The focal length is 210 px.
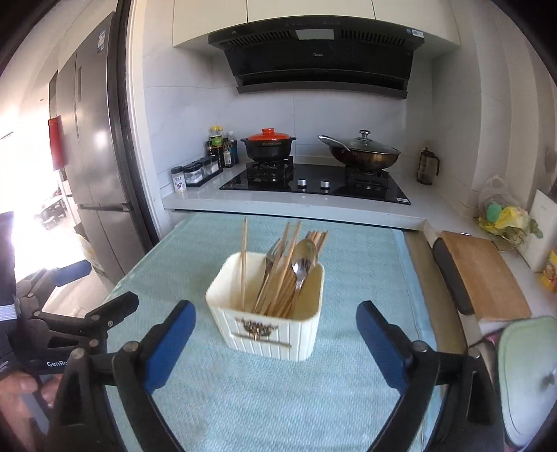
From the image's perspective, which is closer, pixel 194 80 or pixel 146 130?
pixel 146 130

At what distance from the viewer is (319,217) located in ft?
2.22

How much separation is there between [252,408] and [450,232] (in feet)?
2.09

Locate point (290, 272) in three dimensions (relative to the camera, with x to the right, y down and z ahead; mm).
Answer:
(24, 51, 342)

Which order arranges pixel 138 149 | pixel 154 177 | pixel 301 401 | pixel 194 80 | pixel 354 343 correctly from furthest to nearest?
1. pixel 194 80
2. pixel 154 177
3. pixel 138 149
4. pixel 354 343
5. pixel 301 401

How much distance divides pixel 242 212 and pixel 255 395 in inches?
23.27

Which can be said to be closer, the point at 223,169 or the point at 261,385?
the point at 261,385

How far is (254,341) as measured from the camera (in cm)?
29.8

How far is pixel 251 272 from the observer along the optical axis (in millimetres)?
369

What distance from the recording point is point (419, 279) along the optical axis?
439 millimetres

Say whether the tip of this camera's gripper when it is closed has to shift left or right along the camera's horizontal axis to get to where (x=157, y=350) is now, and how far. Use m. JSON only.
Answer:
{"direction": "left", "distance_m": 0.050}

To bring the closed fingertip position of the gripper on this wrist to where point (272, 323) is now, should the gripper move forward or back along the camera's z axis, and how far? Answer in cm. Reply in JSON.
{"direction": "forward", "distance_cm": 12.5}

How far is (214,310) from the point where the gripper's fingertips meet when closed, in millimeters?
177

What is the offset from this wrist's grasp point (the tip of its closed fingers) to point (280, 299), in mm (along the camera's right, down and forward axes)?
(8, 59, 207)

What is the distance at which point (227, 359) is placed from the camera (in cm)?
31.8

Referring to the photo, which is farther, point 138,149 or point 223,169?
point 223,169

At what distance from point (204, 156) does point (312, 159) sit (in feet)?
1.96

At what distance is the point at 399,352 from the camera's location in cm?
6.8

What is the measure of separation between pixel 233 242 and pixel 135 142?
557mm

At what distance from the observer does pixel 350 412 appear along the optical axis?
225 mm

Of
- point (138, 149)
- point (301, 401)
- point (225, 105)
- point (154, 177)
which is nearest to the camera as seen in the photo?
point (301, 401)

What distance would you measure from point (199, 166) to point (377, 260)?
816 mm

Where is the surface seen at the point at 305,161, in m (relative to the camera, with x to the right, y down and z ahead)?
(0.168, -0.439, 1.119)

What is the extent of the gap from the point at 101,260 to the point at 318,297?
1749 mm

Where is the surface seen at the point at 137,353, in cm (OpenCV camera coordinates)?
(-5.6, 4.6, 6.5)

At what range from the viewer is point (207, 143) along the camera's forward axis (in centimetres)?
102.6

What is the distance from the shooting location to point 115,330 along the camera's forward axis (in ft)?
1.14
